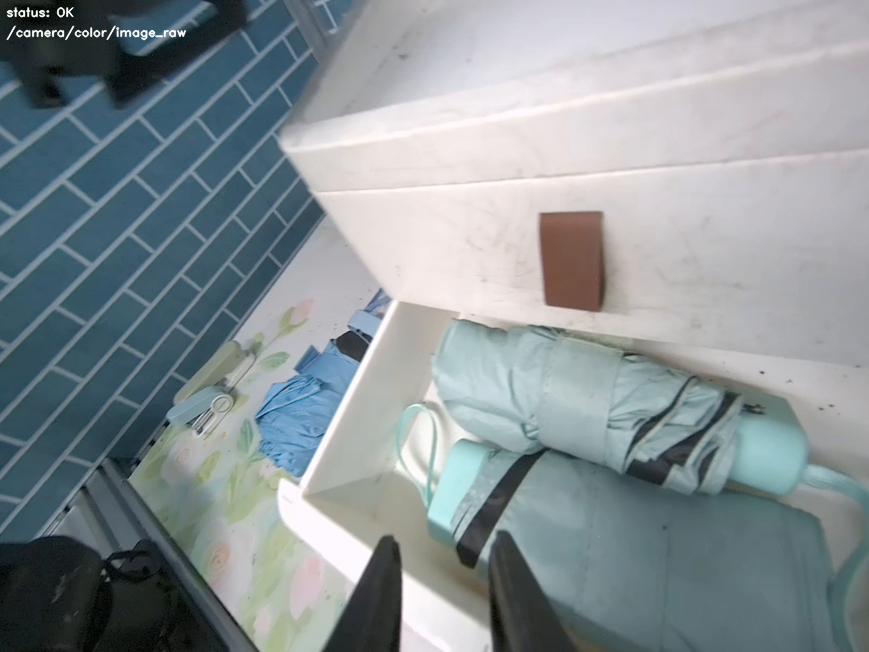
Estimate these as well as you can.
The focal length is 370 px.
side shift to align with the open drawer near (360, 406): 45 mm to the left
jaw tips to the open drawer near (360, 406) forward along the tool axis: 113 mm
